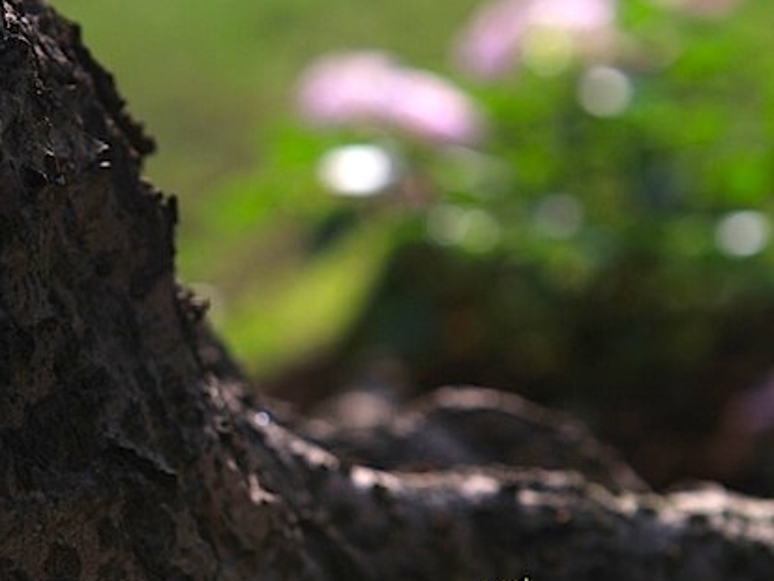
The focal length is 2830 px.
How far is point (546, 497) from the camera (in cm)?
81.7
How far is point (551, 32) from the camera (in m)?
1.290
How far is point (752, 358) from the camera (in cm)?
121.0
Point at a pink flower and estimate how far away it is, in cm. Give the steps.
Location: (387, 98)
Edges: (298, 81), (482, 119)
Span in pixels = √((482 - 298)² + (119 - 81)²) = 188 px
True span ≈ 8.4 cm
Distance = focal length · true span / span in pixels = 2830 · 8.4 / 188 = 126.4 cm
